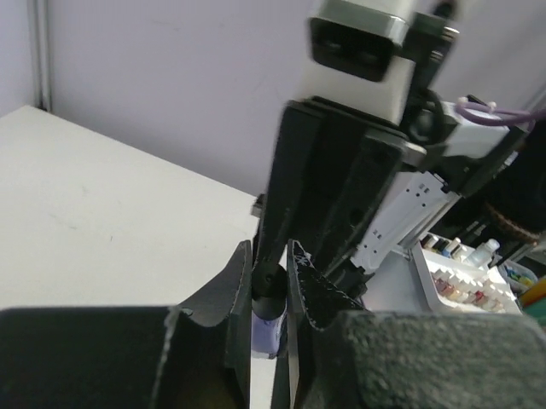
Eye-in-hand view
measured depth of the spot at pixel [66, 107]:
0.823 meters
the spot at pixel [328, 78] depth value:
0.176 meters
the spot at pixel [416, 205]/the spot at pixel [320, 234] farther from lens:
The spot at pixel [416, 205]
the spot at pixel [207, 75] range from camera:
0.737 meters
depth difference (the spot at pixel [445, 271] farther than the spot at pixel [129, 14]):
0.136 meters
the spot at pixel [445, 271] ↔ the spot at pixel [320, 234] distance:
0.756 meters
